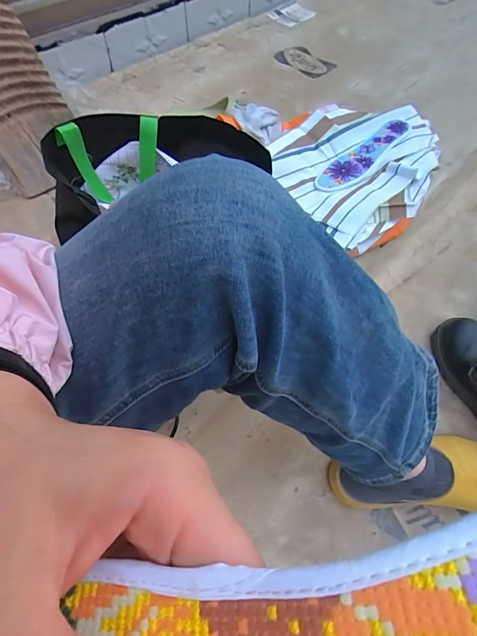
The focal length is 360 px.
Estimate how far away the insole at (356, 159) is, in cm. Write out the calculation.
Edges: (319, 190), (406, 122)
Real size ≈ 20.7 cm
Apparent size = sqrt((406 - 319)^2 + (190 - 122)^2) = 110 px
Depth = focal length * real size / apparent size = 360 * 20.7 / 110 = 67.7 cm
